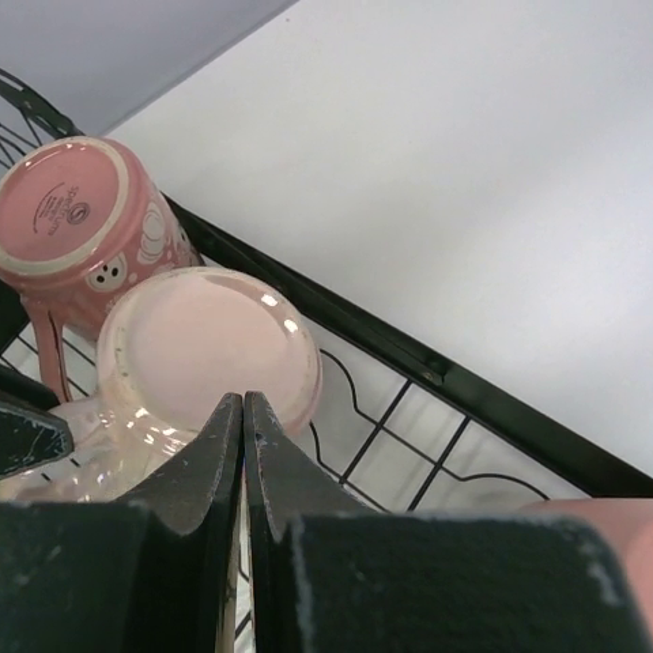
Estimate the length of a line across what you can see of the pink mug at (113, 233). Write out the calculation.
True size ≈ 8.0 cm
Edges: (20, 295), (164, 200)
Size in pixels = √((164 - 20)² + (295 - 200)²) = 173 px
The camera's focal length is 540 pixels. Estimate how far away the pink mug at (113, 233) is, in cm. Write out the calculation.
Distance from the camera = focal length · true size / size in pixels = 540 · 8.0 / 173 = 25.0 cm
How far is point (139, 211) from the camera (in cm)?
23.7
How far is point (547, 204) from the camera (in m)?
0.345
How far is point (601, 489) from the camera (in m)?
0.243
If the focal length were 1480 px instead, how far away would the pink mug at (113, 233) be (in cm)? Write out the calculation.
Distance from the camera = focal length · true size / size in pixels = 1480 · 8.0 / 173 = 68.4 cm
